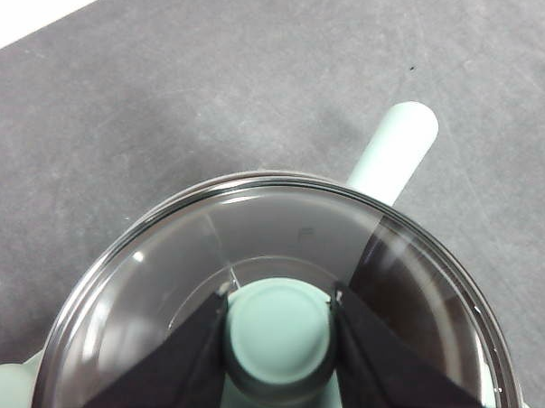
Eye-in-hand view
The camera is separated from the point at column 164, row 40 by 419 millimeters.
The distance between the lens and the point at column 274, row 297 is 113 millimeters.
The range from the camera to the point at column 311, row 10 is 438 millimeters.
